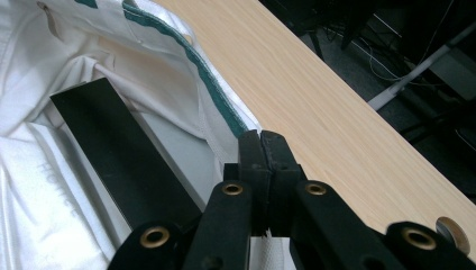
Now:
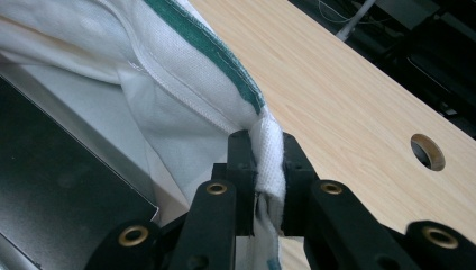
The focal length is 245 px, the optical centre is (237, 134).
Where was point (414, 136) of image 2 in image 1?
[441, 218]
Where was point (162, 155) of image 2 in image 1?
hidden
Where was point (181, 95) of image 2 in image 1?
hidden
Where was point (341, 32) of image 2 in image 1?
[390, 89]
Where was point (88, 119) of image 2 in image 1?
[179, 159]
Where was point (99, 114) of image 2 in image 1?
[186, 156]
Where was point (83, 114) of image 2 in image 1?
[176, 154]
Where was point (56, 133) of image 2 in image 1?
[175, 175]
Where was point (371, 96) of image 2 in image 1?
[402, 173]
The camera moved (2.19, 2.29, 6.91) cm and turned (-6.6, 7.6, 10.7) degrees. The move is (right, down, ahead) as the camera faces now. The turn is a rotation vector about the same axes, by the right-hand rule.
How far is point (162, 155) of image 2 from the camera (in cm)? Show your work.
Match in image 1: hidden, so can't triangulate
Depth by eye ≈ 18.2 cm
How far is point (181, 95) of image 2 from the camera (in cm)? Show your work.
Match in image 1: hidden, so can't triangulate
Depth by eye ≈ 12.6 cm
